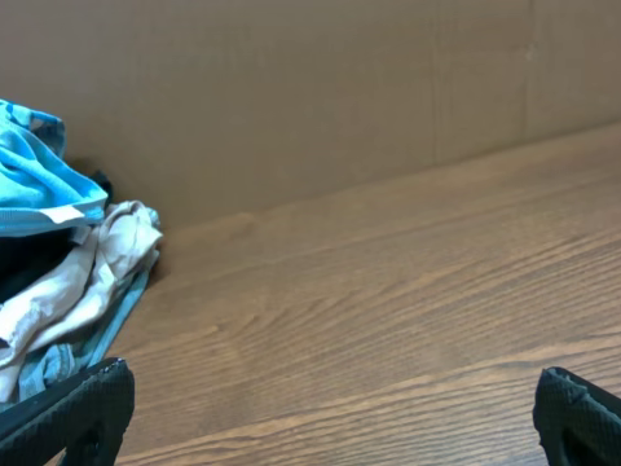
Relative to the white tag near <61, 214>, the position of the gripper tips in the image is lower.
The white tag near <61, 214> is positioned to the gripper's left.
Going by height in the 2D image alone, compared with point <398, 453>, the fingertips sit higher.
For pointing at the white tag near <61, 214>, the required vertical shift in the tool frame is down.
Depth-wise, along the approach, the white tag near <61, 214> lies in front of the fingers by 10.2 inches.
